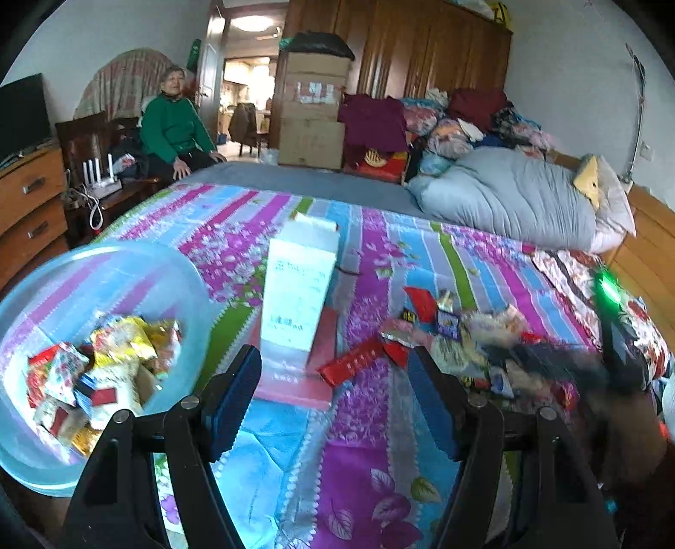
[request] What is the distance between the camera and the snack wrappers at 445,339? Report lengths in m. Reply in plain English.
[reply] Estimated at 0.40 meters.
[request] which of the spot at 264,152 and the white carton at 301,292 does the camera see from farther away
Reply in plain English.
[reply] The more distant is the spot at 264,152.
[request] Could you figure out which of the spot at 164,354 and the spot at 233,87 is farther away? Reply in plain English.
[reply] The spot at 233,87 is more distant.
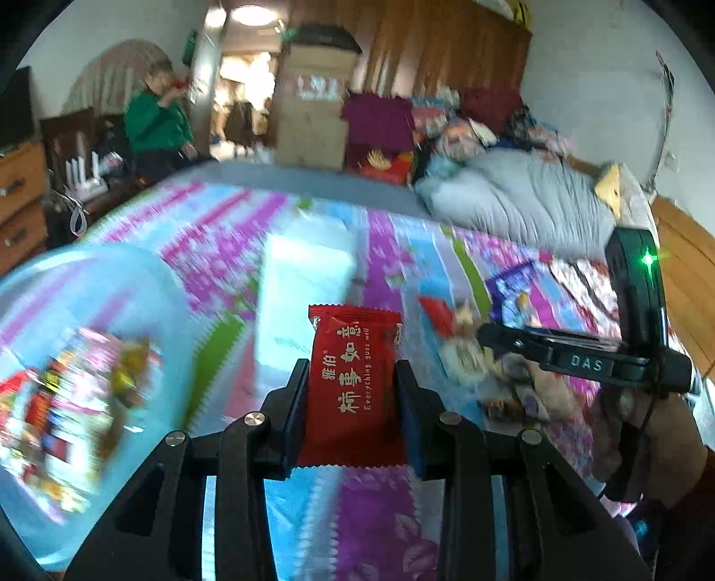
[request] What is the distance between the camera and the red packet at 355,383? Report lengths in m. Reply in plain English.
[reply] Estimated at 0.10 meters.
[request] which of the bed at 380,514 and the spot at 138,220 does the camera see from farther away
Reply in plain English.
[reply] The more distant is the spot at 138,220.
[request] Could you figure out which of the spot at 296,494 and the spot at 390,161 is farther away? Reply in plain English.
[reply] The spot at 390,161 is more distant.
